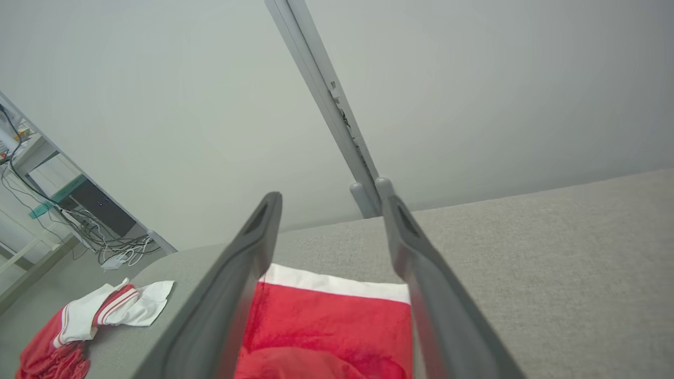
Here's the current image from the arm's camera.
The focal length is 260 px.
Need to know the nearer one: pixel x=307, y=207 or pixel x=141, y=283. Pixel x=141, y=283
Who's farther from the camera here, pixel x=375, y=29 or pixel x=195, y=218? Pixel x=195, y=218
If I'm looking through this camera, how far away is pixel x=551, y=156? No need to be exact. About 513mm
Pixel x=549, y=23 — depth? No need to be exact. About 382mm
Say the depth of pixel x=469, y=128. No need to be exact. About 519mm
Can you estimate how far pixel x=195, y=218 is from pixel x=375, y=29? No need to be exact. About 878mm
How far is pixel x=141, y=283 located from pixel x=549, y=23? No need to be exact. About 893mm
